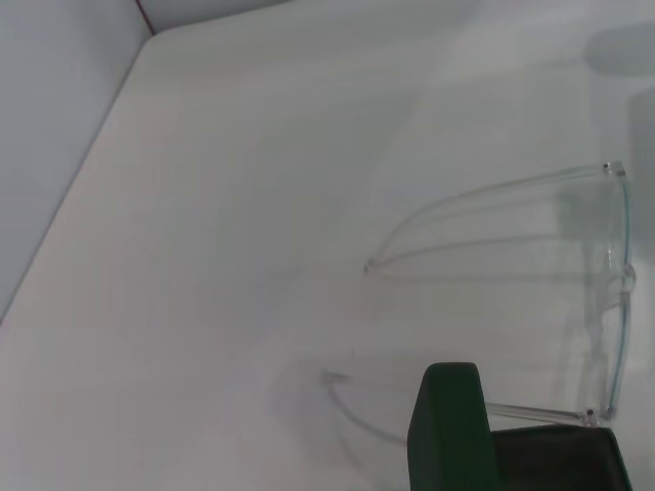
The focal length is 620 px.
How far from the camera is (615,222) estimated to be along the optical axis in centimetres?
35.2

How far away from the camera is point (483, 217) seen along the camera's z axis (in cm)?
38.3

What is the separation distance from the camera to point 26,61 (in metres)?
0.485

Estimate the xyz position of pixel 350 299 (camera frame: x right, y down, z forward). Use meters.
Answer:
(0.018, 0.030, 0.369)

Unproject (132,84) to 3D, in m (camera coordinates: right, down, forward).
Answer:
(-0.184, -0.161, 0.615)

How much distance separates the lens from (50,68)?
514 millimetres

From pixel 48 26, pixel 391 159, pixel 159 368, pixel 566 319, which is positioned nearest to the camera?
pixel 566 319

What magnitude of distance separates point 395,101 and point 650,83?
0.174m

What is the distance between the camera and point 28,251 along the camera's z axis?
469 mm

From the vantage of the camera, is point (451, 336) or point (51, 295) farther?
point (51, 295)

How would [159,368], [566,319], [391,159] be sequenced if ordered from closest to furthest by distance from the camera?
[566,319] → [159,368] → [391,159]

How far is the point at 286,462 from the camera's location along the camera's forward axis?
313mm

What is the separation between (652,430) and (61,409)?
1.037ft

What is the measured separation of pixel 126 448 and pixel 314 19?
432 millimetres

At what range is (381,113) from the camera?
48.0 cm

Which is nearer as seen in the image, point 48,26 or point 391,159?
point 391,159

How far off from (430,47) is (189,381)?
33.4 centimetres

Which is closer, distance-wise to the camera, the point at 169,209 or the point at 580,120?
the point at 580,120

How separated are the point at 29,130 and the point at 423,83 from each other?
305mm

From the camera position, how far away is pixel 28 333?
1.393ft

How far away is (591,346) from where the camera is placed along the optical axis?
30.9 centimetres

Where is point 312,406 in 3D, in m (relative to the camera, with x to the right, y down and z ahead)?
(-0.004, 0.084, 0.330)
